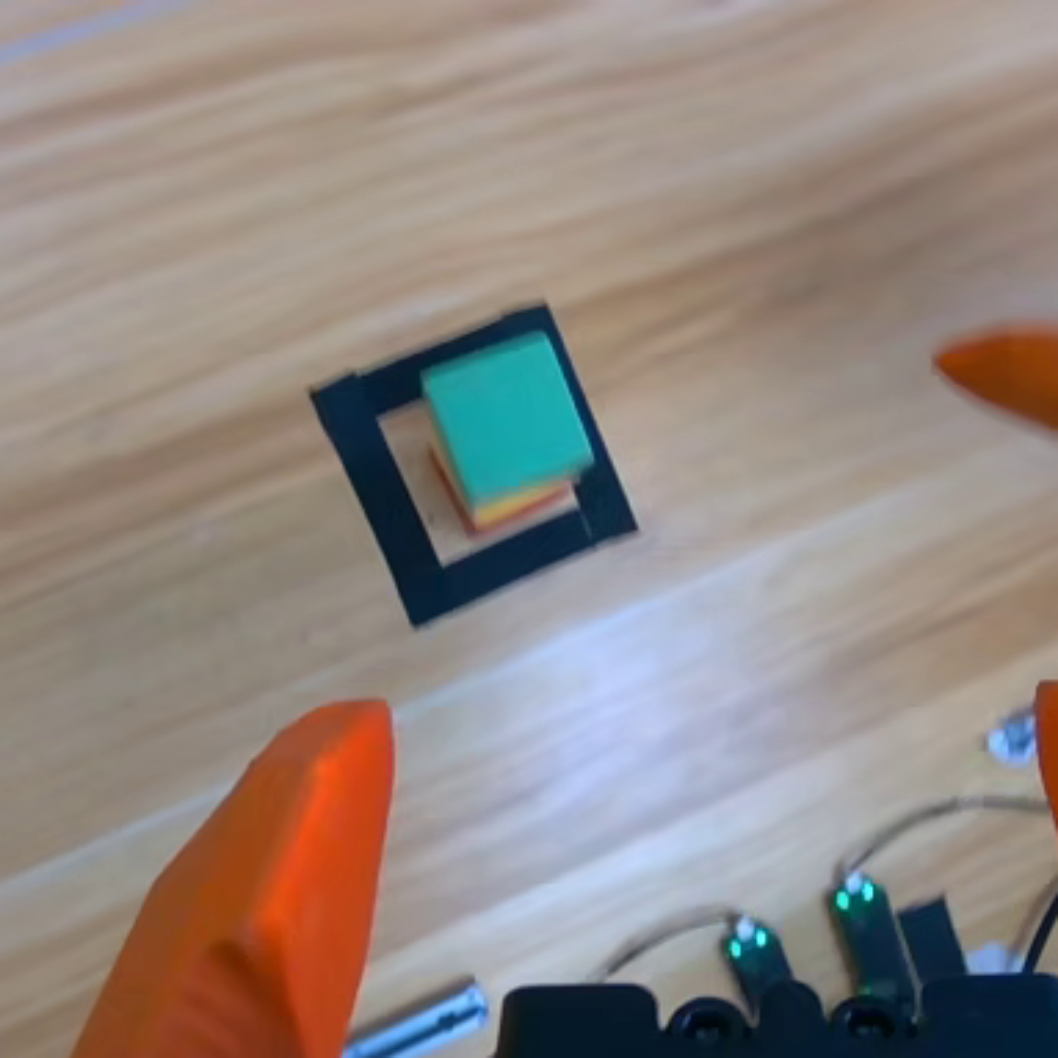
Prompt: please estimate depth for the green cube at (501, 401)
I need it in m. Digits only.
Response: 0.326

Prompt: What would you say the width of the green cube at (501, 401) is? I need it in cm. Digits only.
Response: 4.1

